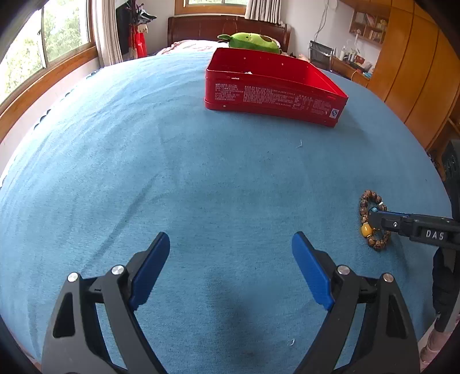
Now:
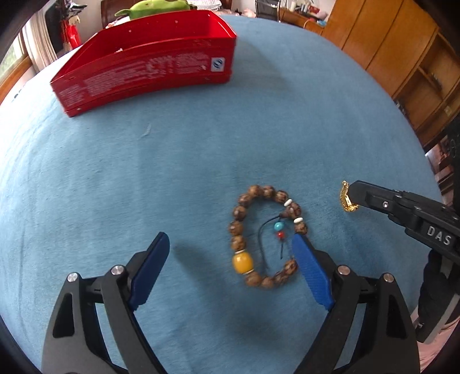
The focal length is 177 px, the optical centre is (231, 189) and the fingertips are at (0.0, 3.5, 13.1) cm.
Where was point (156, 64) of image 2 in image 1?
[301, 99]
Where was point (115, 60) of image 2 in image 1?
[275, 83]
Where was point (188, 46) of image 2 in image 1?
[323, 95]
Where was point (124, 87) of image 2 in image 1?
[271, 106]
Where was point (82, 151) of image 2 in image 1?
[245, 140]
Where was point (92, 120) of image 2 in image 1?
[243, 121]
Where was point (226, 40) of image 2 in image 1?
[343, 99]
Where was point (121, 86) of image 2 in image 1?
[270, 104]
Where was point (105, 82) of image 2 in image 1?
[260, 96]
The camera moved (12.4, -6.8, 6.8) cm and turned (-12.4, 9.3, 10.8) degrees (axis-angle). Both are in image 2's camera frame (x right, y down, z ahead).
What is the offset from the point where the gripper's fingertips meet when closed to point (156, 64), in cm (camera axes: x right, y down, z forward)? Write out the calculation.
In image 1: (301, 99)
Lens distortion: too large to triangulate
Estimated depth: about 14.7 cm
Right of the camera: about -8.3 cm
Down from the camera: about -13.9 cm
From the fingertips = (right, down, depth) - fingertips = (-8.3, -13.9, 14.7) - (0.0, 3.5, 13.1) = (-8.3, -17.4, 1.6) cm
Between the fingers? no
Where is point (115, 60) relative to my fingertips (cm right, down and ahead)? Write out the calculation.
In image 1: (275, 83)
Lens distortion: too large to triangulate
Estimated depth: about 12.1 cm
Right of the camera: about -12.5 cm
Down from the camera: about -13.9 cm
From the fingertips = (right, down, depth) - fingertips = (-12.5, -13.9, 12.1) - (0.0, 3.5, 13.1) = (-12.5, -17.4, -1.0) cm
Between the fingers? no
